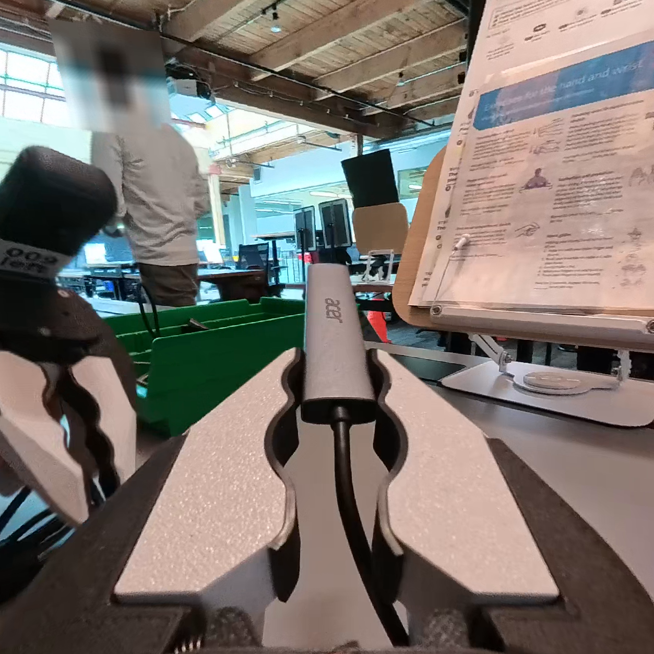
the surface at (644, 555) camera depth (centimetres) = 22
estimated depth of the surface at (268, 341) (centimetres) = 46
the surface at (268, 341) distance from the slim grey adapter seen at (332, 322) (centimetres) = 32
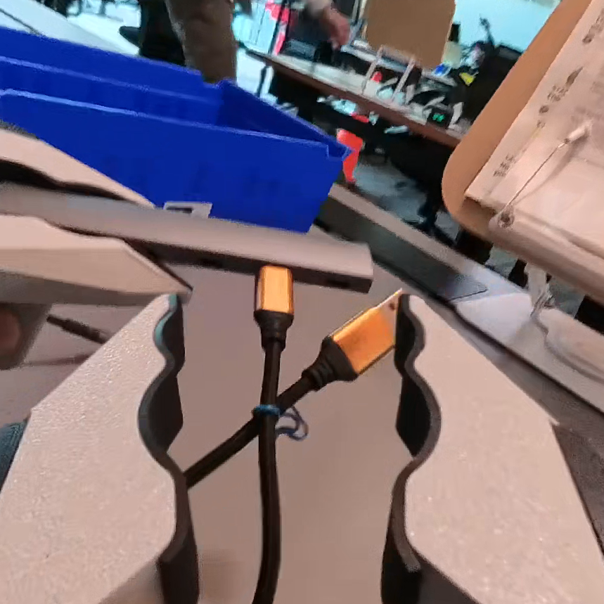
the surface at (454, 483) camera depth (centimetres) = 8
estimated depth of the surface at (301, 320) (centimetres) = 42
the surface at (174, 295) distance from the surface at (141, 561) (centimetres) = 7
